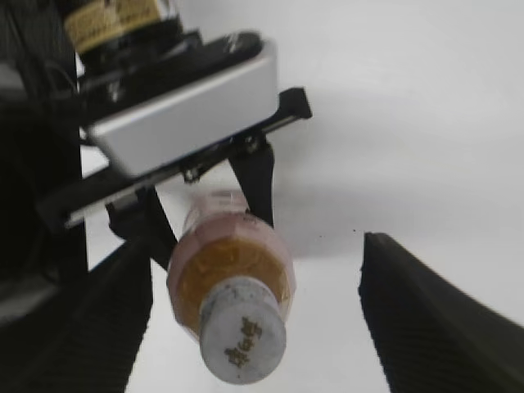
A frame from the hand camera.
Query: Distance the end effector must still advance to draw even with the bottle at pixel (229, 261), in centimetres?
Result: Approx. 4.2 cm
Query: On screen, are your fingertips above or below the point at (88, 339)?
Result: Above
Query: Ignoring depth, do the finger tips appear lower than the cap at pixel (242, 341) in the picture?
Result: No
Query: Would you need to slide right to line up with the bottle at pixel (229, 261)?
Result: No
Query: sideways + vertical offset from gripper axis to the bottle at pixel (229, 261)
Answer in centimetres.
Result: Left by 1.2 cm; down by 2.8 cm
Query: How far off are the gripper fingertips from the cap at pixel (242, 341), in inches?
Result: Approx. 1.2 in
